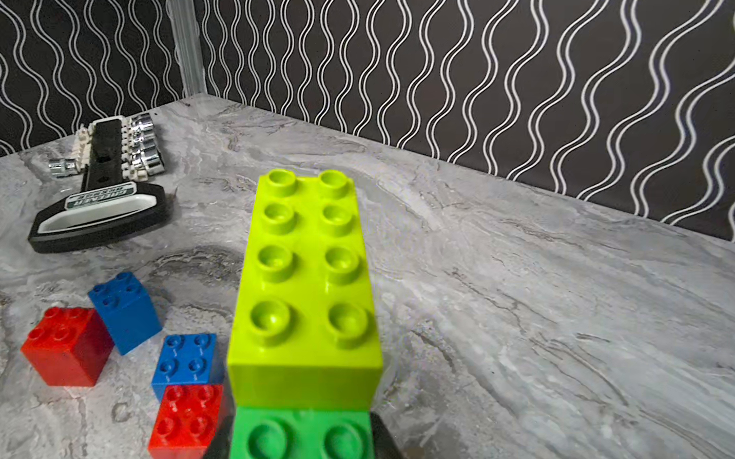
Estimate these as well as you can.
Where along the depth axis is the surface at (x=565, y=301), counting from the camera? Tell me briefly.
It's 322 mm away.
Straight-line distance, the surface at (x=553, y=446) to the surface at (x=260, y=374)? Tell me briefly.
Around 221 mm.
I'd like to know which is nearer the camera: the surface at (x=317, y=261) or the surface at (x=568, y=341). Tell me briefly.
the surface at (x=317, y=261)
